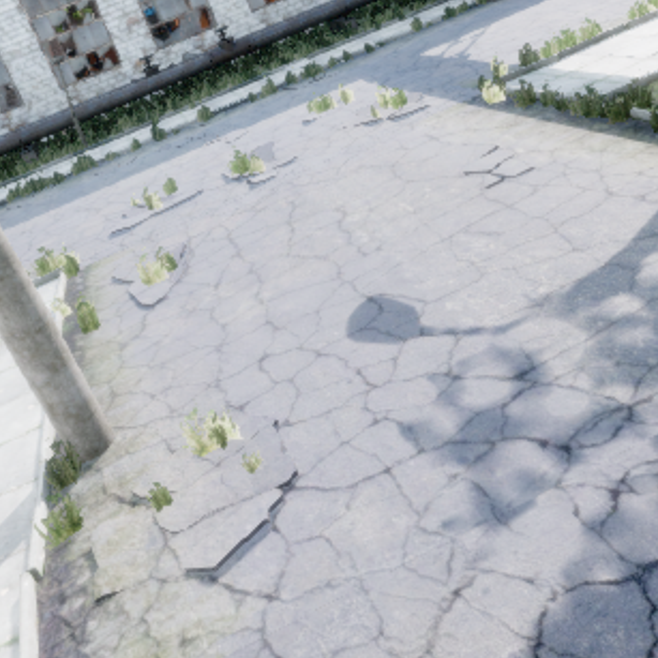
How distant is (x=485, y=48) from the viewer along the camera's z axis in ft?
54.5

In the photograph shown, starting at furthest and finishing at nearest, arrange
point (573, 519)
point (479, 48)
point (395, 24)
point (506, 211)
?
point (395, 24)
point (479, 48)
point (506, 211)
point (573, 519)

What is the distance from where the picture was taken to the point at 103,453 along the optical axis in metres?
7.20

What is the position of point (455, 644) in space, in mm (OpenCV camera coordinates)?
(712, 1813, 4495)

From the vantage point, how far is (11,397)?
8870 millimetres

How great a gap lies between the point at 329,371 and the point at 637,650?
3.66m

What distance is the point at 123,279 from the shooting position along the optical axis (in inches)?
433

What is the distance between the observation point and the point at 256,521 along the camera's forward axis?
5.66 metres

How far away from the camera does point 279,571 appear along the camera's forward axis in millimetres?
5304

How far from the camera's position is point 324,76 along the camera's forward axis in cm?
1989

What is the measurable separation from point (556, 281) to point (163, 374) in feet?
14.7

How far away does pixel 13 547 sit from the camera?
6390 mm

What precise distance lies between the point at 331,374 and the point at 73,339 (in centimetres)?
457

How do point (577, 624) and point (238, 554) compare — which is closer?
point (577, 624)

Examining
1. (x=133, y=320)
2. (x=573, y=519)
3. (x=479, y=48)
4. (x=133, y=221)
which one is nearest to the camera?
(x=573, y=519)

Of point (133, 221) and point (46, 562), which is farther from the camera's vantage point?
point (133, 221)

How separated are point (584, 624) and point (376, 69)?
16797 mm

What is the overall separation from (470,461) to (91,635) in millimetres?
3125

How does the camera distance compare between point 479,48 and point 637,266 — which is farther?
point 479,48

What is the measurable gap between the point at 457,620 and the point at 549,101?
952 centimetres

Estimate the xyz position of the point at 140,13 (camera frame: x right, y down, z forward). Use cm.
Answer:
(-805, -1346, 2693)

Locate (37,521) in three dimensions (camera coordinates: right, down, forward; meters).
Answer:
(-2.69, 1.72, 6.36)

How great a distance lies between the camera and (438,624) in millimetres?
4625
